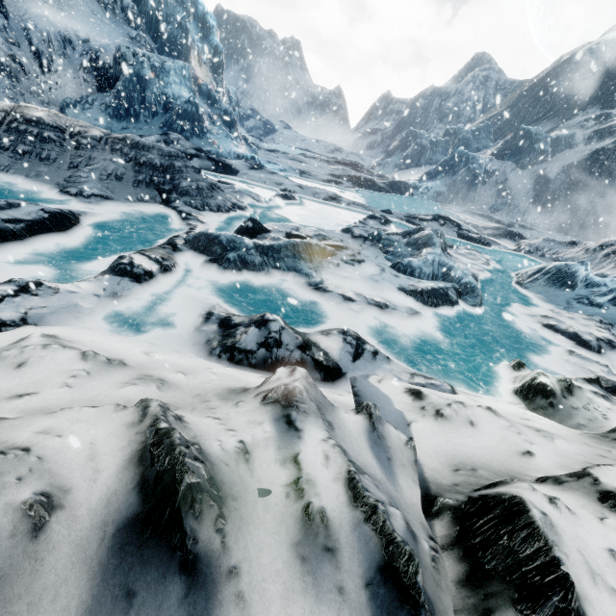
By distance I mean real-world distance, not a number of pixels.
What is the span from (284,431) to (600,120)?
57072 millimetres

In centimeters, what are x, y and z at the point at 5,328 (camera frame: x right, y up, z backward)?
(-373, -25, -379)

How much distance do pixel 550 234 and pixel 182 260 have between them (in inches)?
1406

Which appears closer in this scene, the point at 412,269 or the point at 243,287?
the point at 243,287

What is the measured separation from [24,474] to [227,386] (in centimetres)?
198

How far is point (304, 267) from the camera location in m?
7.96

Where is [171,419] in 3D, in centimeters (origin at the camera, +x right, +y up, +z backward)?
(-101, -82, -228)

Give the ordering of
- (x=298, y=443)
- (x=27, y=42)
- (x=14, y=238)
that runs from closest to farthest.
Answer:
1. (x=298, y=443)
2. (x=14, y=238)
3. (x=27, y=42)

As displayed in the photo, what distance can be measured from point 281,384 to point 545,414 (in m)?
4.61

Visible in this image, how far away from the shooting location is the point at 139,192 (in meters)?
9.68

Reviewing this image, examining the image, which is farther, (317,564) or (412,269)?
(412,269)

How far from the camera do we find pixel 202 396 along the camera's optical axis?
3172 millimetres

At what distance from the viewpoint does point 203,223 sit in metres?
9.19

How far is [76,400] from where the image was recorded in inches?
103

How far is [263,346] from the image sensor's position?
4.44 metres

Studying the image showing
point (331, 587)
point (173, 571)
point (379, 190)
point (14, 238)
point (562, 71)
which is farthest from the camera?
point (562, 71)

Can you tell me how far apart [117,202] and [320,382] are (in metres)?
8.42

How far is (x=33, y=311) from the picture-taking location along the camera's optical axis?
4.20 m

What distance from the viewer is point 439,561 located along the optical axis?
2229 mm

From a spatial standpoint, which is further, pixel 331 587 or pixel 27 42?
pixel 27 42

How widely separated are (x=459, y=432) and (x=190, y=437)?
3047 mm

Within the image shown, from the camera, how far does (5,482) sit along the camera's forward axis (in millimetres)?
1651

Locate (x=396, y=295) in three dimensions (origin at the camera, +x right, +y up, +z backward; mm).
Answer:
(2361, 348, -8258)
